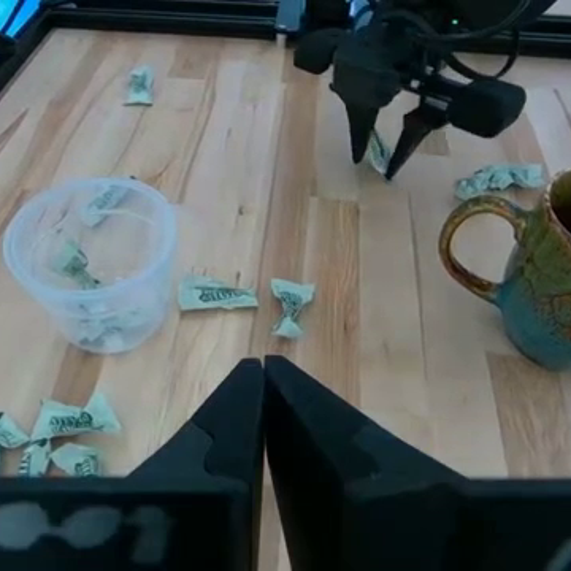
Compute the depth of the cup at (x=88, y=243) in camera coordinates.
approx. 37.8 cm
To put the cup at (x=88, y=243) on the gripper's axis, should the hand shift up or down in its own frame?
down
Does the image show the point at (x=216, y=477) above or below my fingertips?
below
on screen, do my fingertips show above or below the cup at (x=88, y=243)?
below
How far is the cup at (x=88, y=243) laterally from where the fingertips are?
left by 10.9 cm
